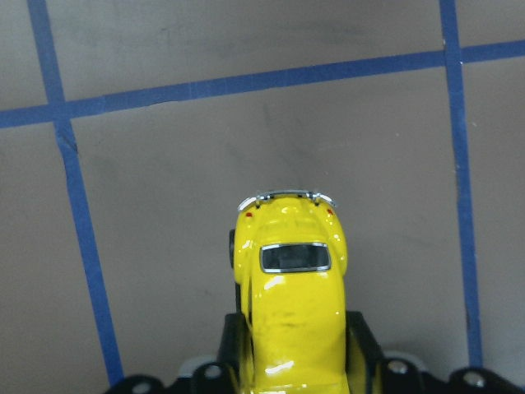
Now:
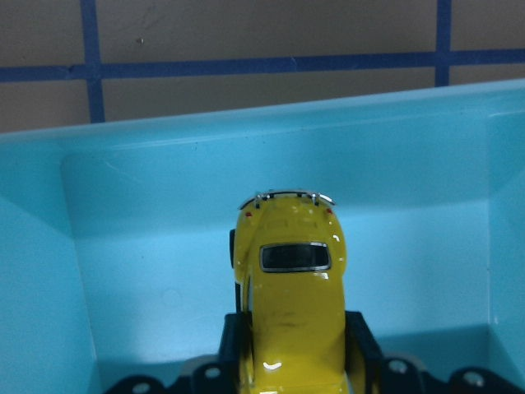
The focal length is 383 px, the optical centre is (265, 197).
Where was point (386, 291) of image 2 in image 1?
out of view
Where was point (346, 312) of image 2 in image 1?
on the gripper
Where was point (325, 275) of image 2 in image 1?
moved
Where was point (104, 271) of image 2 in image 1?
out of view
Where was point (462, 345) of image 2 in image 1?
out of view
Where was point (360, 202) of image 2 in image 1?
out of view
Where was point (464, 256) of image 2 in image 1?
out of view
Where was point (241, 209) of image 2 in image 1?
moved
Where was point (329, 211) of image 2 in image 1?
moved
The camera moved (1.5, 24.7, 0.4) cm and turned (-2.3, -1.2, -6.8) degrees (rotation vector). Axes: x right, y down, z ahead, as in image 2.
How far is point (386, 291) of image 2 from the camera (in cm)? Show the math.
In image 1: out of view, so can't triangulate
Depth ~ 28.8 cm
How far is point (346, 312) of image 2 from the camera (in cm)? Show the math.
In image 1: it moves with the camera, so can't triangulate
Depth ~ 14.9 cm
